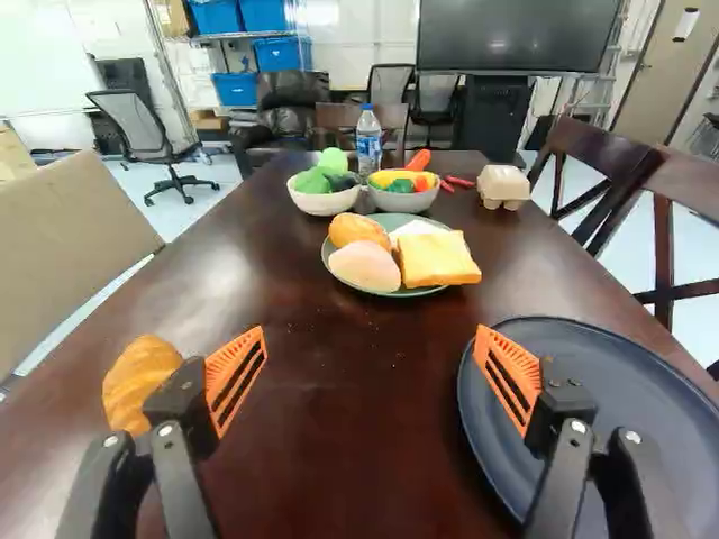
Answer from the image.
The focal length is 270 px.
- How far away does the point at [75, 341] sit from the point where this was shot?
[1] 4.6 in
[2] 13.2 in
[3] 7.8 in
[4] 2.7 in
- [2] 13.2 in
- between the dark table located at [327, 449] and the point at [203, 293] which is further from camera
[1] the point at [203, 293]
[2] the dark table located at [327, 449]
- [1] the point at [203, 293]
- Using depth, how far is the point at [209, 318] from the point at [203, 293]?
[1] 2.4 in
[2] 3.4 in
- [1] 2.4 in
